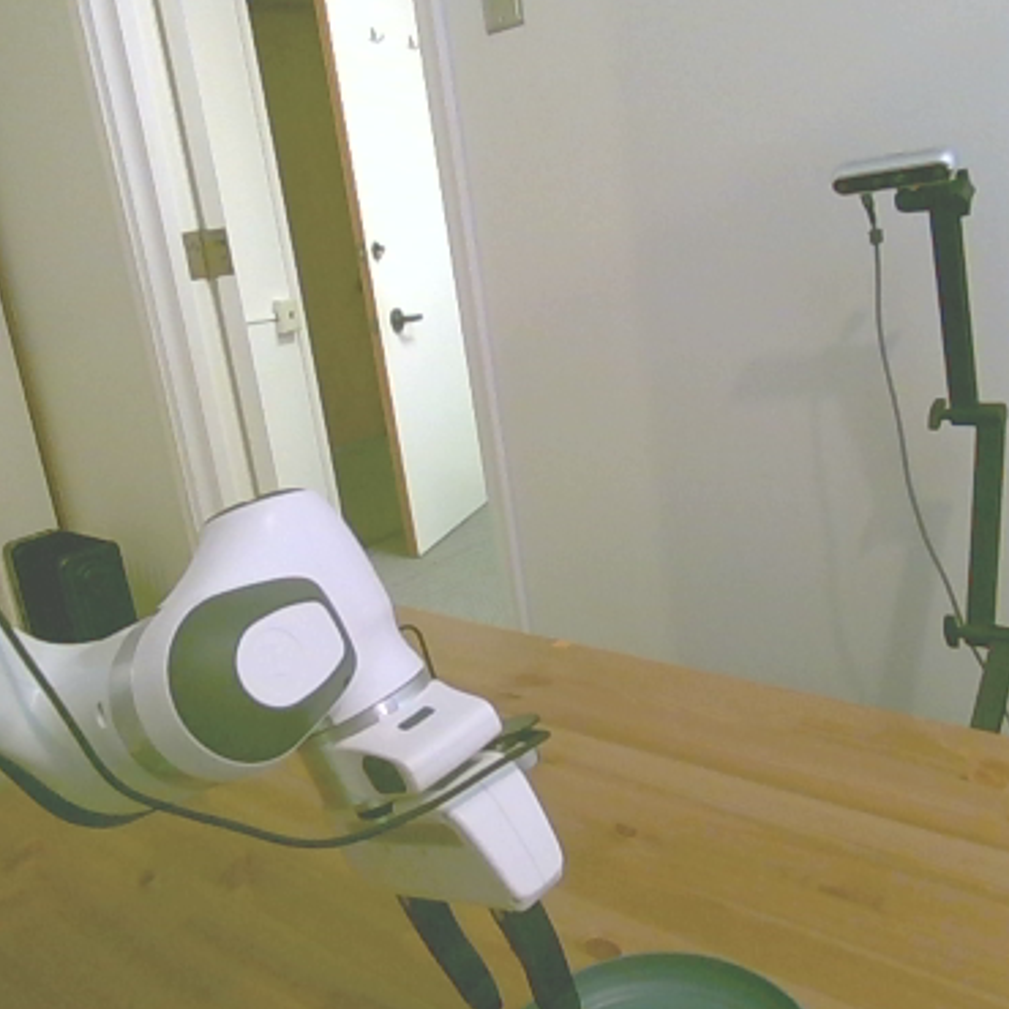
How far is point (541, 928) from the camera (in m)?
0.594
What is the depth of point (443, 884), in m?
0.606
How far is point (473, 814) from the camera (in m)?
0.547
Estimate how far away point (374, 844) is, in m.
0.654
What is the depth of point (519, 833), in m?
0.555
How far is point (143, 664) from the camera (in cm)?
51.0
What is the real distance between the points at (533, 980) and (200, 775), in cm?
22.0
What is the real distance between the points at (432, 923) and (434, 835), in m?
0.103
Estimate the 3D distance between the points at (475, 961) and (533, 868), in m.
0.162
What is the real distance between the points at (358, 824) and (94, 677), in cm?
20.6
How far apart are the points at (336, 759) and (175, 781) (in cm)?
9.1
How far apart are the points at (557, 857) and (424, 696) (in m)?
0.115
